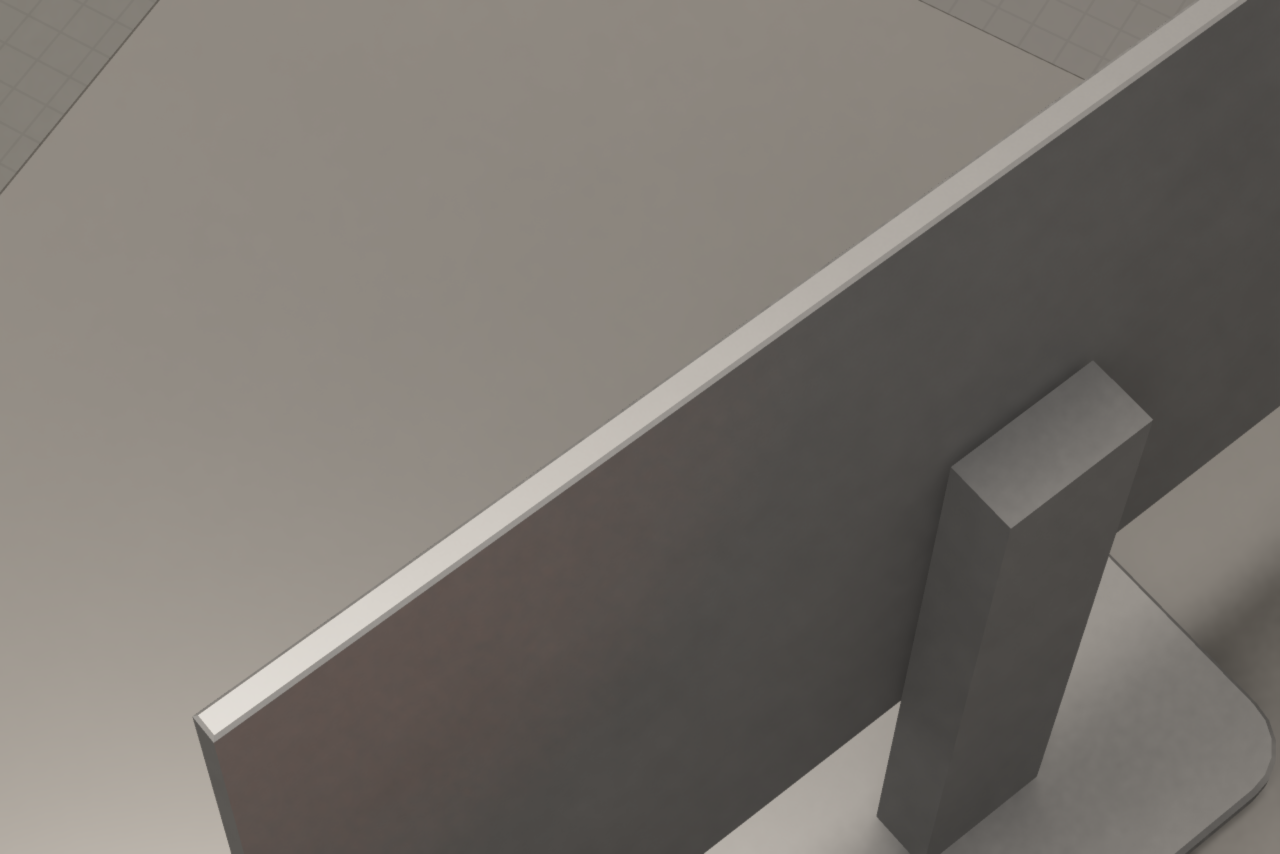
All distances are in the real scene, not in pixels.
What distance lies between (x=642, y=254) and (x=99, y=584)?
0.249m

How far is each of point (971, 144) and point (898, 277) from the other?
528 mm

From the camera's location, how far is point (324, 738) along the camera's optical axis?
2.406 feet

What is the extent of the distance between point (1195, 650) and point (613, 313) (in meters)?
0.260

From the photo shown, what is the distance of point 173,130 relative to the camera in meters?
1.282

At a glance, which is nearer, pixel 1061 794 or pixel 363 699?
pixel 363 699

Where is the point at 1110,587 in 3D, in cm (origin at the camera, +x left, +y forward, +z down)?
(-17.4, 117.9, 5.9)

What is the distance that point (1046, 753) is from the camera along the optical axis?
1.148 meters

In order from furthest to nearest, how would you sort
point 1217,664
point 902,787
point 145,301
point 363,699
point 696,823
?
1. point 145,301
2. point 1217,664
3. point 902,787
4. point 696,823
5. point 363,699

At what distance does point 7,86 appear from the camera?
210.6cm

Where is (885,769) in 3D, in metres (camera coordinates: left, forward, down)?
(-0.088, 1.144, 0.123)

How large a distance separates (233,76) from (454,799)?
54.0 cm

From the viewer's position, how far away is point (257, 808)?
737 millimetres

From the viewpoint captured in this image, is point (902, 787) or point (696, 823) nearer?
point (696, 823)

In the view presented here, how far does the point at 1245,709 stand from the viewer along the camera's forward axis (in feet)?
3.796

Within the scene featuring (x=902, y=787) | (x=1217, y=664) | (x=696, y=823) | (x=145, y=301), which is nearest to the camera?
(x=696, y=823)

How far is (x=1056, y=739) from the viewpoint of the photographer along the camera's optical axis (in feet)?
3.774

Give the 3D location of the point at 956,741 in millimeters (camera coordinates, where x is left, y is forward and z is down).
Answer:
(-102, 1025, 101)

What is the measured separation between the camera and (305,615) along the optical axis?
3.874 ft

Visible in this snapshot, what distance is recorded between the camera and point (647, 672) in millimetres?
854

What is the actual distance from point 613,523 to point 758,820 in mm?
397

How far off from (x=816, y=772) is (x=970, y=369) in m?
0.324
